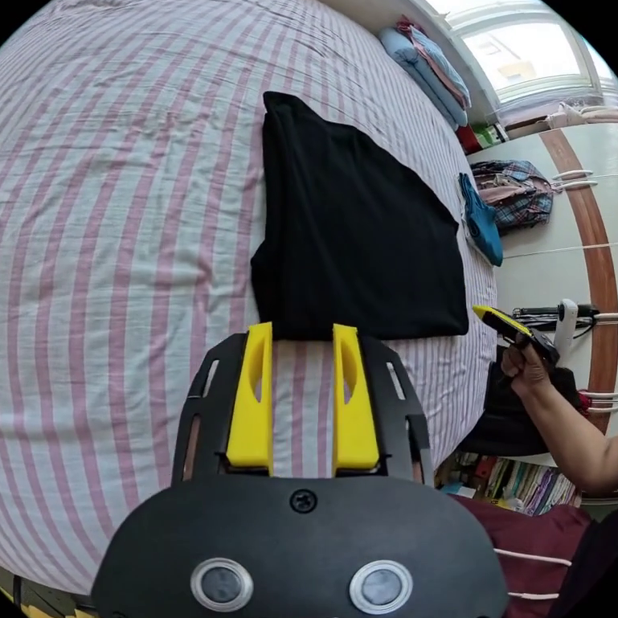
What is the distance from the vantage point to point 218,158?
231 millimetres

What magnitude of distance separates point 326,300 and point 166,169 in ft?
0.80

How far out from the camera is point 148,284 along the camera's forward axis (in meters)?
0.18

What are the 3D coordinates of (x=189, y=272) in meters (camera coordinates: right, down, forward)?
(-0.119, -0.038, 0.205)

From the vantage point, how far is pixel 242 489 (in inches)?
1.73

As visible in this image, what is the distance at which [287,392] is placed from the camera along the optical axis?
25.9 cm

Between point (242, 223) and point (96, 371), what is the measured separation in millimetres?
217

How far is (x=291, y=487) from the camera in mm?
46

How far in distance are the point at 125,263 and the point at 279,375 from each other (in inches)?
8.01

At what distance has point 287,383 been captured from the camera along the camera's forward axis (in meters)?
0.26

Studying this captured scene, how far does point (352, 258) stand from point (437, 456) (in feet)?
1.97

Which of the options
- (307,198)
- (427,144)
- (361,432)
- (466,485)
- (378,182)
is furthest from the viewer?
(466,485)

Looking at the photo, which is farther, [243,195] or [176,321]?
[243,195]

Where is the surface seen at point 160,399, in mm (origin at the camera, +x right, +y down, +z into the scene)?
(-142, 84, 176)

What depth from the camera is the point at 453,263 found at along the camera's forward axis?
1.800ft

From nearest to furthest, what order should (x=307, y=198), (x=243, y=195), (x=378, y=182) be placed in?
1. (x=243, y=195)
2. (x=307, y=198)
3. (x=378, y=182)

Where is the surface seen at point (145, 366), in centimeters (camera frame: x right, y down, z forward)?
(-15.1, 5.2, 17.2)

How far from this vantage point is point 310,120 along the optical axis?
0.965 ft

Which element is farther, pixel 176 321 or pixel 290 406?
pixel 290 406

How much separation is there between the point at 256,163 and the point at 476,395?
98.0 centimetres

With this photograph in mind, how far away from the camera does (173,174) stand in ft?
0.66

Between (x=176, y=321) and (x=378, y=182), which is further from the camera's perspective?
(x=378, y=182)

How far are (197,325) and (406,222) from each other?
444 millimetres
